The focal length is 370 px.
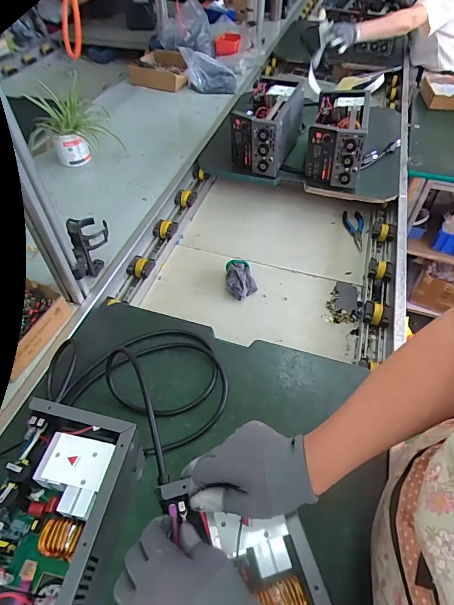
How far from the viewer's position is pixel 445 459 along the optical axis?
0.266 metres

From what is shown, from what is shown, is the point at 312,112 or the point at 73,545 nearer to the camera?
the point at 73,545

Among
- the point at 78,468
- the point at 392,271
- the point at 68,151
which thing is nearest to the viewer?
the point at 78,468

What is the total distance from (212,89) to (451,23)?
1.105 meters

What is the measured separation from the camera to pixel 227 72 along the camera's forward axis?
144.6 cm

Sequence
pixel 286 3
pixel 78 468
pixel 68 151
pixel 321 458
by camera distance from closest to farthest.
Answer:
pixel 321 458
pixel 78 468
pixel 68 151
pixel 286 3

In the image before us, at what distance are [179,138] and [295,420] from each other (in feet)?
3.272

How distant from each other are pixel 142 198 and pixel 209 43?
96.5cm

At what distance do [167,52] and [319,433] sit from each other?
1694mm

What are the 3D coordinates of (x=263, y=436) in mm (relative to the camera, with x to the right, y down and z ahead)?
(39, 144, 398)

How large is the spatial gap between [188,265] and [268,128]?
0.408 m

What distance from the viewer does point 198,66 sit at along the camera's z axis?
1379 millimetres

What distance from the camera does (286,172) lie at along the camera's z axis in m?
1.071

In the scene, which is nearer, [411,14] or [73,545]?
[73,545]

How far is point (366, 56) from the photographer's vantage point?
5.541 feet

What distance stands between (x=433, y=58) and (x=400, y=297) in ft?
5.543

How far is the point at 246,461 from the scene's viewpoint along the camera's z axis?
0.374 m

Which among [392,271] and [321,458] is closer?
[321,458]

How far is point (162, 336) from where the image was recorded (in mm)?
714

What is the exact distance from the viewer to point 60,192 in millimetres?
990

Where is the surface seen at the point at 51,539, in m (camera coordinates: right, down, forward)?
(-0.188, 0.254, 0.397)

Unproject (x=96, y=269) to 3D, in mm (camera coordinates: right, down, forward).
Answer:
(-291, -74, 824)

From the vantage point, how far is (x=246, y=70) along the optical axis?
1.572 m
